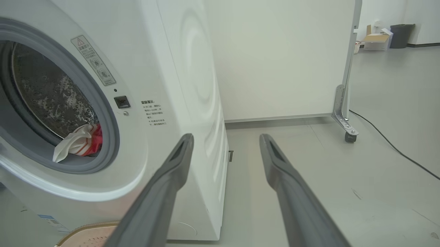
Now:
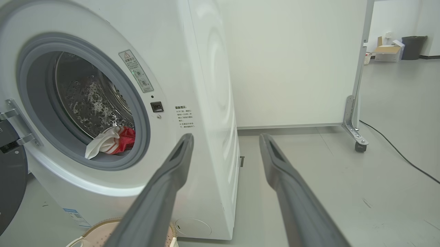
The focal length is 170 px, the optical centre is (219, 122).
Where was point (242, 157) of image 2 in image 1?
[231, 151]
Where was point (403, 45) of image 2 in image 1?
[391, 33]
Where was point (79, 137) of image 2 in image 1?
[46, 138]
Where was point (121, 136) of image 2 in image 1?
[94, 135]
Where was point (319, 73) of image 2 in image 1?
[309, 62]
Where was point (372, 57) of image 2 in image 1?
[361, 46]
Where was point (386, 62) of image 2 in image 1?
[375, 51]
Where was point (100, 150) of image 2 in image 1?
[69, 152]
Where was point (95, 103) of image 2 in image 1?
[67, 100]
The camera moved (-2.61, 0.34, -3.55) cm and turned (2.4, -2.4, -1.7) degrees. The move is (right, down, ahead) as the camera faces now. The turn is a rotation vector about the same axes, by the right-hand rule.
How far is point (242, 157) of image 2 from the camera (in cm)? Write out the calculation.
Match in image 1: (231, 151)
Lens distortion: small
With the camera's turn undone = (231, 151) rotated by (-2.4, 2.4, 1.7) degrees = (237, 159)
Disparity in x = 237 - 242 = -5 px, too small to triangulate
Estimated depth ≈ 80.2 cm
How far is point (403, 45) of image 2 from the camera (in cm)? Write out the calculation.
Match in image 1: (391, 33)
Lens distortion: too large to triangulate
Estimated depth ≈ 196.4 cm
